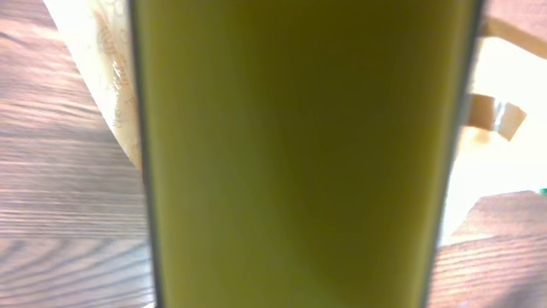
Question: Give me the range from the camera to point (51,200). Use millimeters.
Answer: Somewhere near 211 millimeters.

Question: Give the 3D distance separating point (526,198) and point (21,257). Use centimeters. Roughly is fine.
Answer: approx 50 centimeters

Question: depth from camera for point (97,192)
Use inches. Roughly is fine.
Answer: Somewhere near 9 inches.

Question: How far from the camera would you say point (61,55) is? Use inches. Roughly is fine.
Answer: Somewhere near 7 inches.

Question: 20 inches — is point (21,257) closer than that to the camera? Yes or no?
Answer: Yes

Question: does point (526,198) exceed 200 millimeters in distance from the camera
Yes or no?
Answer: Yes

